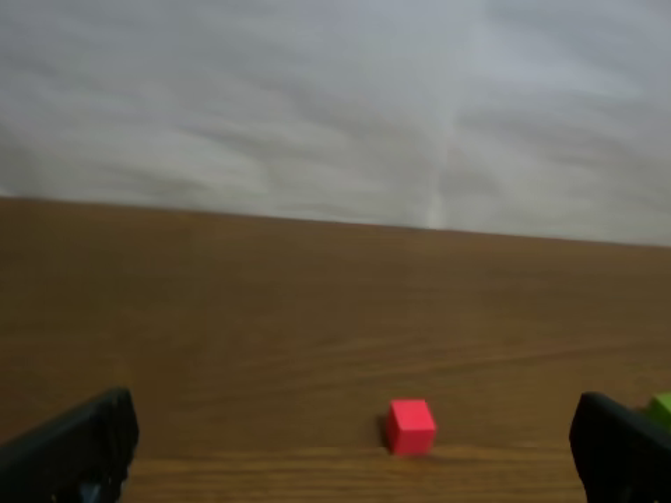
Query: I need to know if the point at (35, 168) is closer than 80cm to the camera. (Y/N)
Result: Y.
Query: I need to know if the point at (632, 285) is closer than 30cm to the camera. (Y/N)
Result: N.
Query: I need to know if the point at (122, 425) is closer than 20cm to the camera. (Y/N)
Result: Y.
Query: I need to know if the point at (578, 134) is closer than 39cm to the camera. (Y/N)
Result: N.
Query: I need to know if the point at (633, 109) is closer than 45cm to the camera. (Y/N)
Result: N.
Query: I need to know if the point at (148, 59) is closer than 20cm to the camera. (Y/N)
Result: N.
